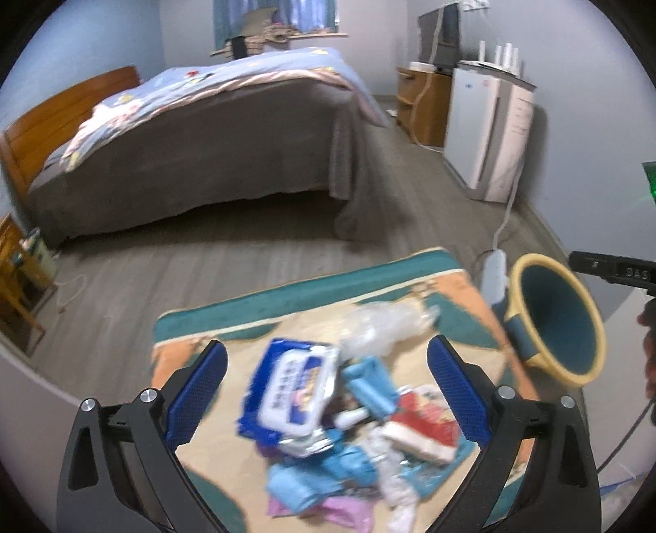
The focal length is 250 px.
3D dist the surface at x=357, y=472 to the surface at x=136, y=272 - 945 mm
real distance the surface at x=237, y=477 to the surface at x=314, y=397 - 146 mm
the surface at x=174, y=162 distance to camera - 653 mm
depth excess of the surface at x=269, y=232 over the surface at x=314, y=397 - 611 mm
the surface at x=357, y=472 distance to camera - 170 mm
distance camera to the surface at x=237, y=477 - 202 mm
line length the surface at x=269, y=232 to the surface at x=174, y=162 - 414 mm
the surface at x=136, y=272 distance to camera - 739 mm
